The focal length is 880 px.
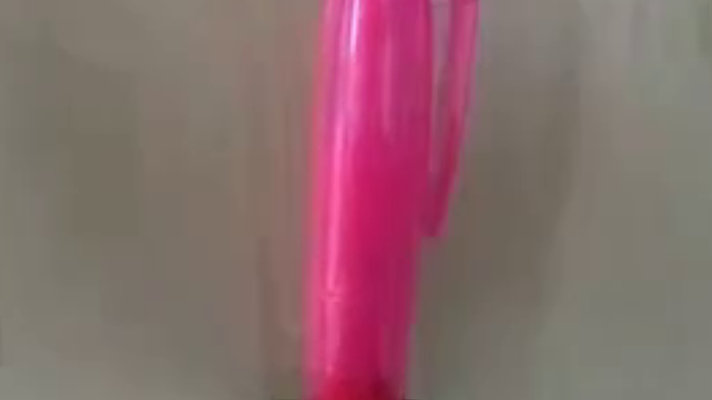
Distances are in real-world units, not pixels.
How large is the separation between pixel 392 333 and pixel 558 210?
0.027 meters

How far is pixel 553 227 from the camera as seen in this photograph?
4.30 inches

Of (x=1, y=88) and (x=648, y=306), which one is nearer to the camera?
(x=1, y=88)

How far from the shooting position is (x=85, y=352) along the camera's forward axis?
4.02 inches

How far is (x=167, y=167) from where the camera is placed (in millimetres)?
99

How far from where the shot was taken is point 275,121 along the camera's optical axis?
0.099m

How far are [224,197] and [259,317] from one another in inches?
0.61

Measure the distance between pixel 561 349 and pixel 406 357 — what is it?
2.5 cm

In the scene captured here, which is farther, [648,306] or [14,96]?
[648,306]

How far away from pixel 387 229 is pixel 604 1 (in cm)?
3.6

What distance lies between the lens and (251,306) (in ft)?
0.343

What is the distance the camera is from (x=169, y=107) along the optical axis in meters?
0.097

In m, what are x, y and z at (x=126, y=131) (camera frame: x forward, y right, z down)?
(0.097, -0.025, -0.007)

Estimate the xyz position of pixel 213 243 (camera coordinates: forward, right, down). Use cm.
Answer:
(10.2, -1.7, 0.5)

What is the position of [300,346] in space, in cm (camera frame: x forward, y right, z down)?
(10.7, -0.7, 1.8)

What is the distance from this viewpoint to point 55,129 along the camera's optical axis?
9.5 cm

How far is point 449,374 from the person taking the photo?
11.2cm

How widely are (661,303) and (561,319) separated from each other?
0.52 inches

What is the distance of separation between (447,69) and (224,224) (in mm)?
30

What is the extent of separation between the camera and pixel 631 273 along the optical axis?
0.370 ft

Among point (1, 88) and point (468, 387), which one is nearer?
point (1, 88)
